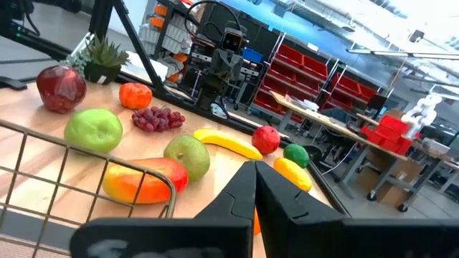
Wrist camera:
fingertips to the green pear at pixel (185, 150), forward component along the tool axis only?
(A) 61cm
(B) 38cm
(C) 97cm
(D) 24cm
(D)
How far apart are the fingertips and the apple at pixel (61, 84)?
(A) 27cm
(B) 44cm
(B)
The green pear at pixel (185, 150), left or right of the fingertips, and how much?
(A) right by 8cm
(B) left by 8cm
(B)
